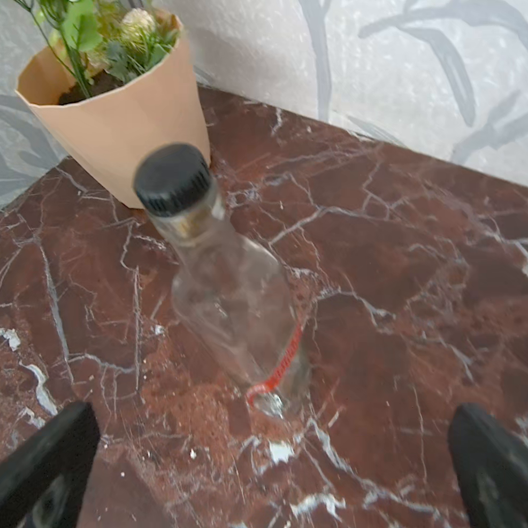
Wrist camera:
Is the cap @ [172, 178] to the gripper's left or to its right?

left

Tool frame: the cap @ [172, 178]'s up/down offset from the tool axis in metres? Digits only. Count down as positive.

-0.038

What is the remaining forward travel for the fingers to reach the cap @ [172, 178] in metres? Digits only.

0.061

